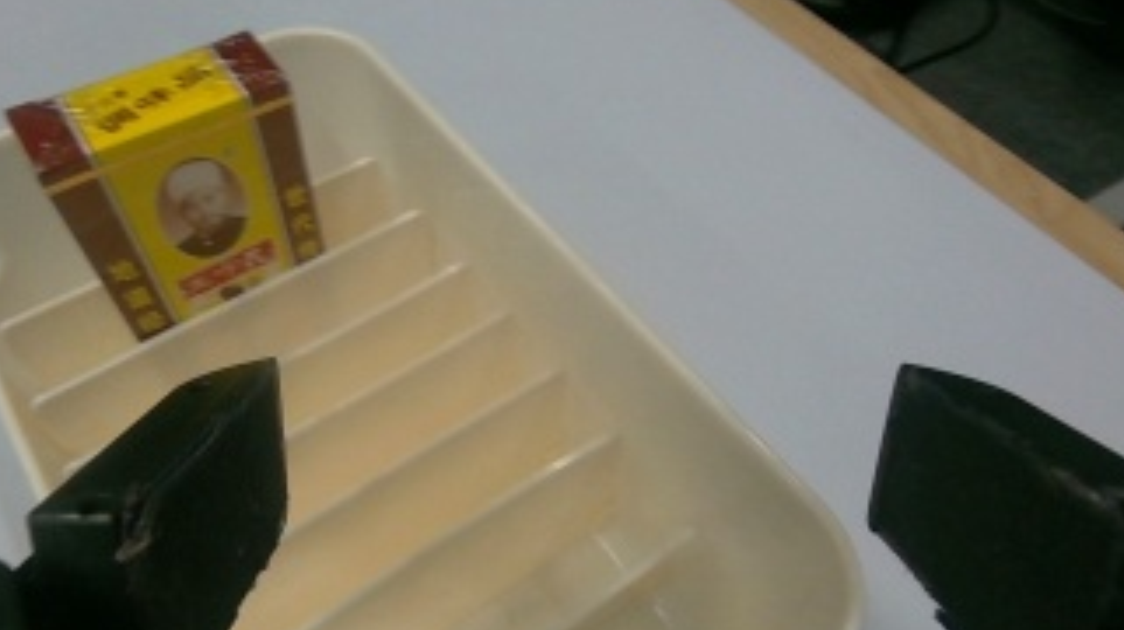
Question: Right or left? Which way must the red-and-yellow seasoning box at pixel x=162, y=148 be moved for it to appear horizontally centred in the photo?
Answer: Right.

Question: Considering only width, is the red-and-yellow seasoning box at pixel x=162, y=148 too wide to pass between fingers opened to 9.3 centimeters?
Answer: No.

